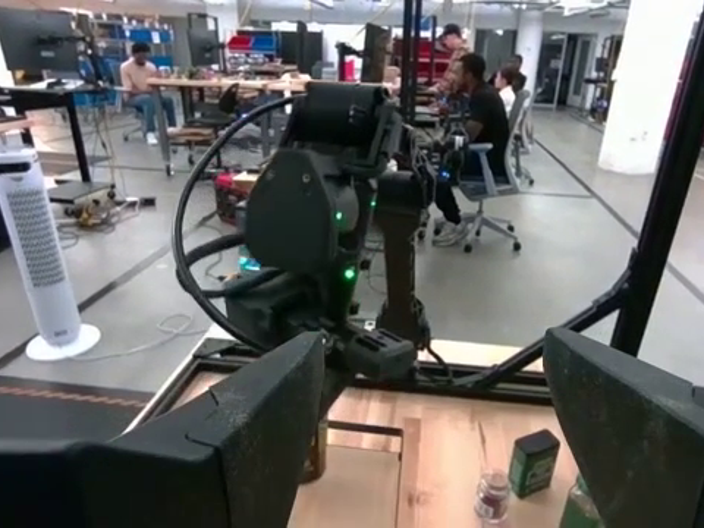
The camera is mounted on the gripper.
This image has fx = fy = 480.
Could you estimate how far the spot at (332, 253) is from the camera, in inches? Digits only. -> 12.3
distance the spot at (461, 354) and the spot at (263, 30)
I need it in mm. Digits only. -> 5133
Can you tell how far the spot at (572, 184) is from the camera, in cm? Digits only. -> 512.5
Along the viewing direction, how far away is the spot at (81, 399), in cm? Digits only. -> 205.9
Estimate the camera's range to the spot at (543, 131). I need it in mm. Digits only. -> 5649
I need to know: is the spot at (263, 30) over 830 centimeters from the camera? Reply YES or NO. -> NO.
